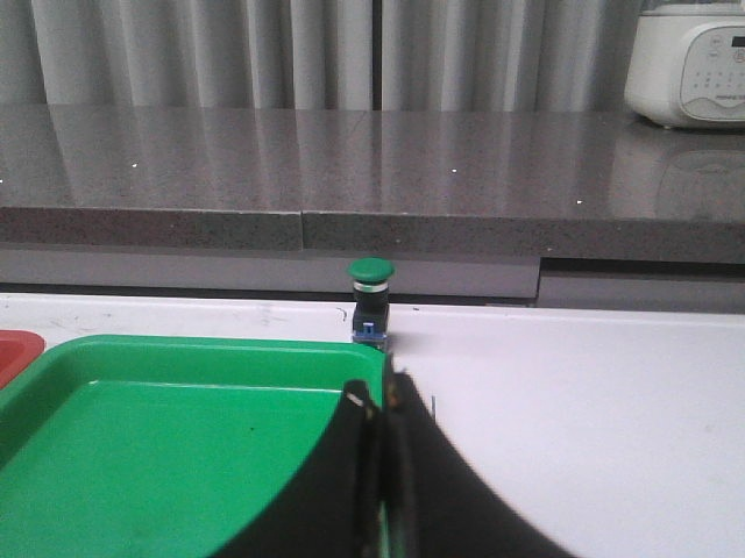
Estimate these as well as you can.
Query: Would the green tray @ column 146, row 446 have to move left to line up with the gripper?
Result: no
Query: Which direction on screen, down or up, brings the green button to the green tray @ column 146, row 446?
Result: down
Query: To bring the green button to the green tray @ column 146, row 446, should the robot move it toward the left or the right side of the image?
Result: left
